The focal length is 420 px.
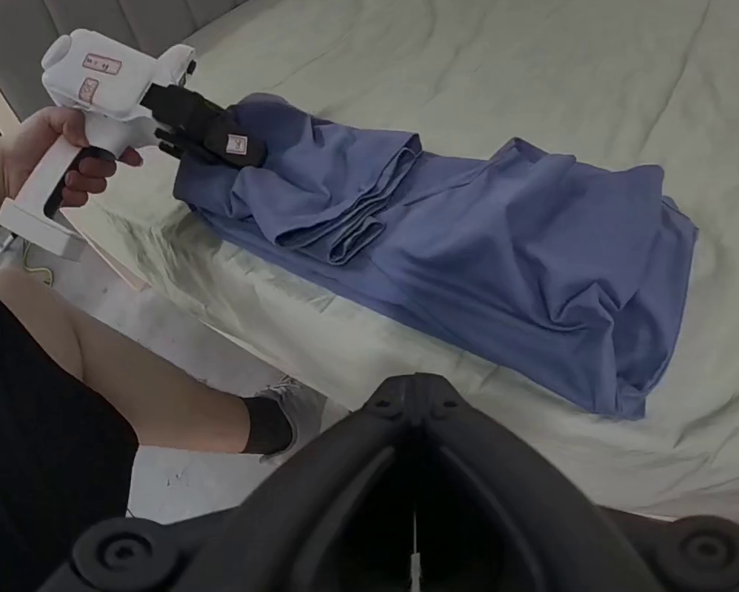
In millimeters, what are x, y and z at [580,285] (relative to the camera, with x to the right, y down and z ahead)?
(121, -2, 223)

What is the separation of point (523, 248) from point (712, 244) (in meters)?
0.164

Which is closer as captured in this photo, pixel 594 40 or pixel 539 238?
pixel 539 238

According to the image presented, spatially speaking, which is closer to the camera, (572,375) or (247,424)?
(572,375)

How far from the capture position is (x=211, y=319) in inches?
19.84

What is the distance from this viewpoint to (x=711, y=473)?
190 millimetres

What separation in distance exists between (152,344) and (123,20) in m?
0.763

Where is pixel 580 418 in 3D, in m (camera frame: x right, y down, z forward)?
(0.121, 0.078, 0.226)

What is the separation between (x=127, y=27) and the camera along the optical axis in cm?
72.8

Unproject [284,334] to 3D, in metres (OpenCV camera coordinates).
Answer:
(-0.075, 0.036, 0.374)

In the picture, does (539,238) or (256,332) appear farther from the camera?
(256,332)

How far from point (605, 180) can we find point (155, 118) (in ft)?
1.192

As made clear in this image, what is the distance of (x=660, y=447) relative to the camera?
0.201 metres

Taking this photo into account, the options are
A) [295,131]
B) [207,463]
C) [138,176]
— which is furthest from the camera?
[207,463]

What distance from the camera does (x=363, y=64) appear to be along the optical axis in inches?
19.99

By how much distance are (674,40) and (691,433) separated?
20.47 inches

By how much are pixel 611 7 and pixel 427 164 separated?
478 millimetres

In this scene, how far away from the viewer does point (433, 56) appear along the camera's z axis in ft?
1.571

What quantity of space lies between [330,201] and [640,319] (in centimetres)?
24.4

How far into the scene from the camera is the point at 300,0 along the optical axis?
2.569 ft

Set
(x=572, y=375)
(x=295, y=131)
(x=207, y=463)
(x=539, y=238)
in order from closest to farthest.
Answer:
(x=572, y=375) < (x=539, y=238) < (x=295, y=131) < (x=207, y=463)

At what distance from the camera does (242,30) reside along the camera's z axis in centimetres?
75.3

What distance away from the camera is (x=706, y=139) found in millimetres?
296
